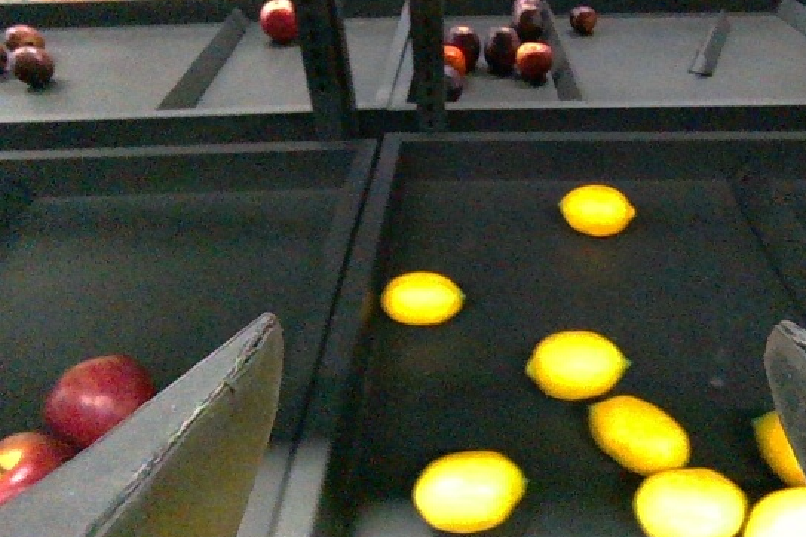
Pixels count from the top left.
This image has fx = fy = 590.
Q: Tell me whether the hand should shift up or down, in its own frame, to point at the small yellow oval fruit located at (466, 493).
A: down
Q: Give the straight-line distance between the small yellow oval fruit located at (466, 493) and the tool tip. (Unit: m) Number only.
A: 0.392
